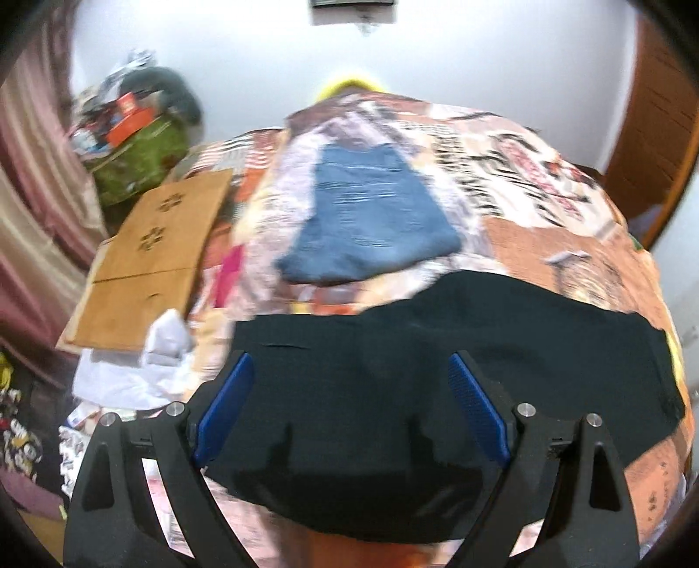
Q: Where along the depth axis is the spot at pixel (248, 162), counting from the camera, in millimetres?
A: That's 753 millimetres.
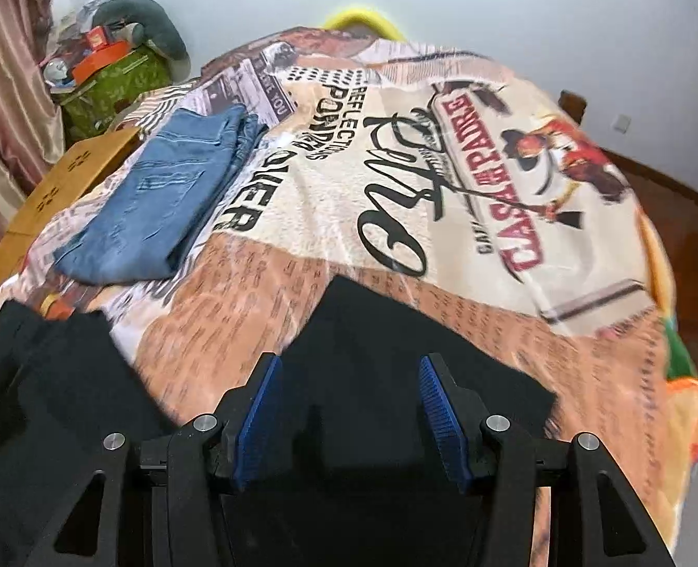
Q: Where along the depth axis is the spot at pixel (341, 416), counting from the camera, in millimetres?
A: That's 172 millimetres.
